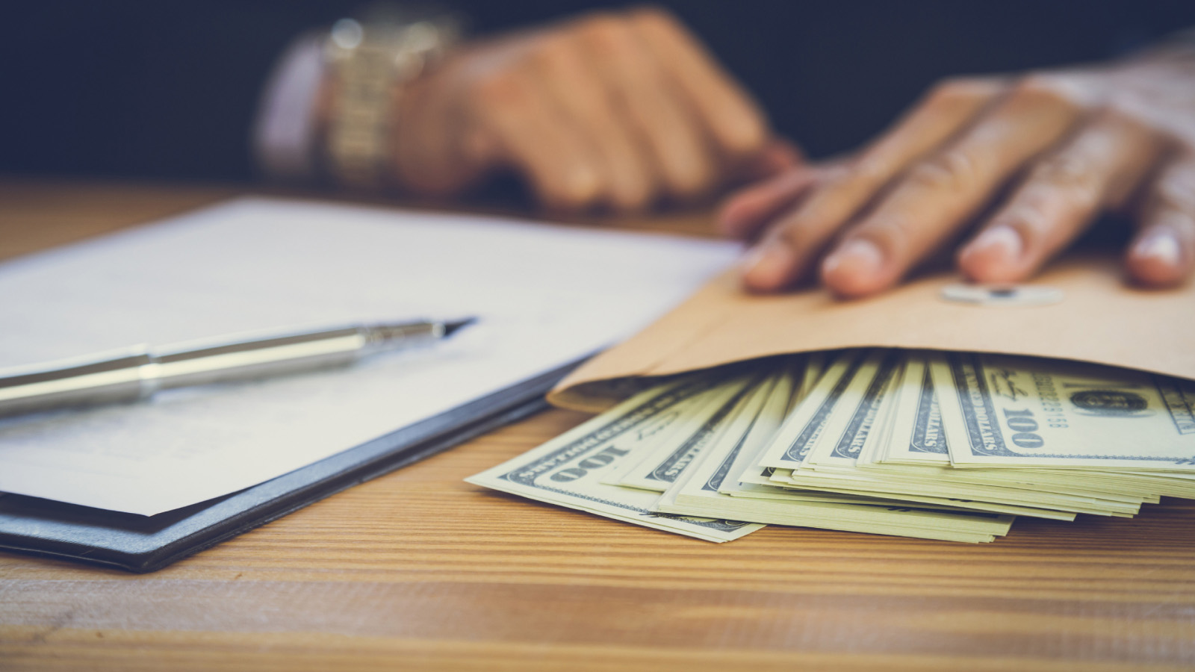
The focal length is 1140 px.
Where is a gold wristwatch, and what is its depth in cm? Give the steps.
Location: (376, 84)
Edges: (338, 182), (400, 10)
Size in pixels = √((400 − 338)² + (182 − 10)²) = 183 px
Real size ≈ 5.5 cm
Depth = focal length × real size / size in pixels = 1140 × 5.5 / 183 = 34.3 cm
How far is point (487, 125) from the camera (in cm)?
31.2
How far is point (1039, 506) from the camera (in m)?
0.156
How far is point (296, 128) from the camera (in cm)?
34.0
